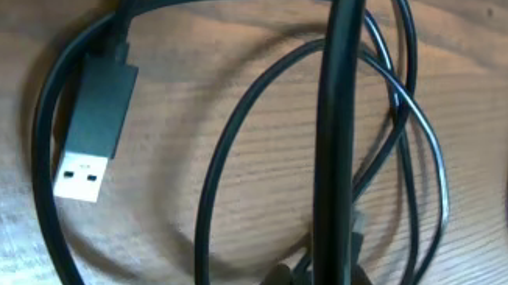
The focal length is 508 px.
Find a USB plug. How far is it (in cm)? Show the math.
Location: (96, 137)
Edges: (76, 200), (120, 31)
Size in pixels = sqrt((120 - 76)^2 + (200 - 31)^2) = 175 px
True size: about 4.9 cm
Distance from the camera = focal length * true size / size in pixels = 508 * 4.9 / 175 = 14.2 cm
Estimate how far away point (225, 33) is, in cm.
16.8
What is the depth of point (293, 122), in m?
0.191
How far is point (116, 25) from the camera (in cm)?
14.2
